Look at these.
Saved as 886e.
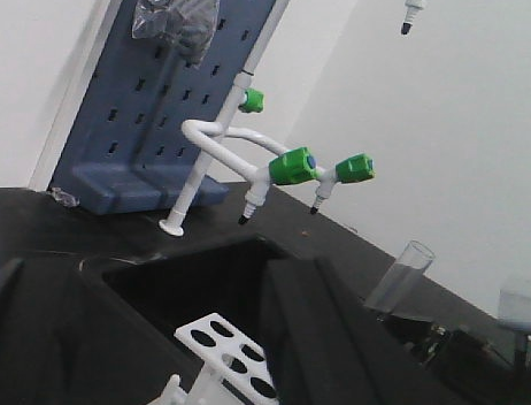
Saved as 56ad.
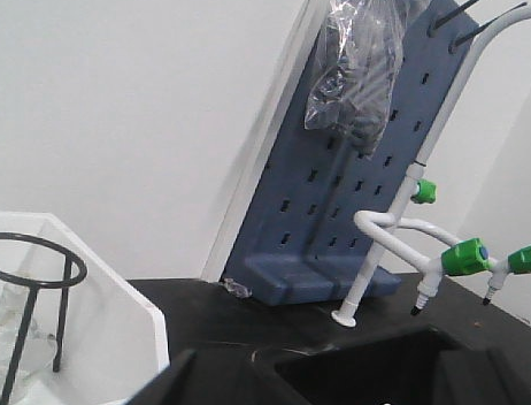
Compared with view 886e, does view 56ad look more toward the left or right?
Left.
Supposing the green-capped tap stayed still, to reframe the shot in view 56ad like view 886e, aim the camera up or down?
Down.
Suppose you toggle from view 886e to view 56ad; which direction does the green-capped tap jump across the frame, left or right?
Right.
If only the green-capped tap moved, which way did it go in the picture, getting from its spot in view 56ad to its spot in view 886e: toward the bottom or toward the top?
Toward the top.
